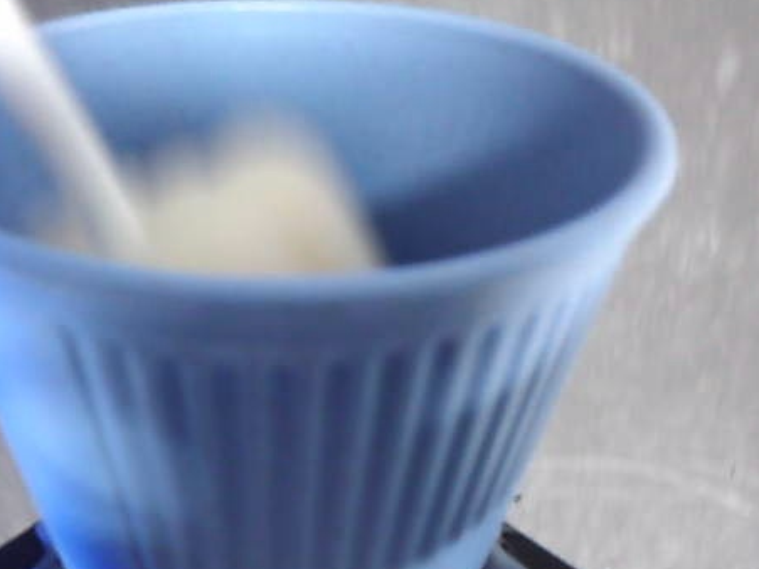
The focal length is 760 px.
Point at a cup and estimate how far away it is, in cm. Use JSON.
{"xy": [283, 413], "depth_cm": 6.5}
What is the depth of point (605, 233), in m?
0.07
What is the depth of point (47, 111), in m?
0.10
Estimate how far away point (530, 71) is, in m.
0.10
